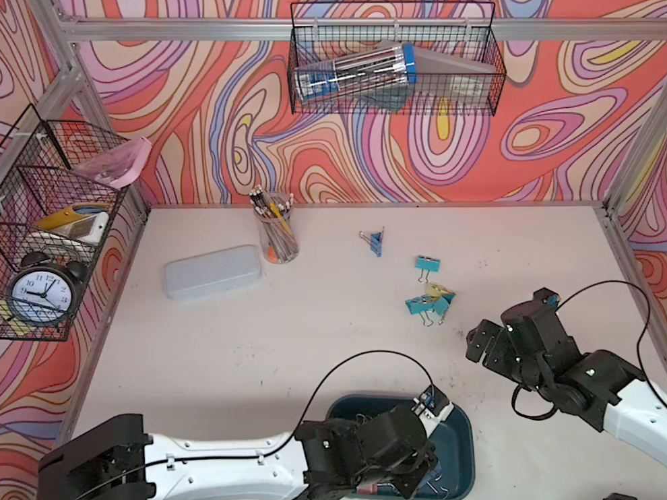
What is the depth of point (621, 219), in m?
1.254
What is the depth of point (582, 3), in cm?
90.7
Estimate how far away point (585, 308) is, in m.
0.727
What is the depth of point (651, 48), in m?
0.965
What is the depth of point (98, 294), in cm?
107.3
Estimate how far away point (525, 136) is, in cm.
110.8
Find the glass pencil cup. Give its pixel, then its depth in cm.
(279, 232), 105.4 cm
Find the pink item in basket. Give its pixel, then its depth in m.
(118, 166), 0.785 m
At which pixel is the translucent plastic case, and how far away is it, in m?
(213, 272), 1.086 m
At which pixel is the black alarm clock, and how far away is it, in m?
(43, 294), 0.690 m
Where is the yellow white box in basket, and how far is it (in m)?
(86, 222), 0.759 m
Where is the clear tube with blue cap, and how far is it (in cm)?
(392, 67), 79.4 cm
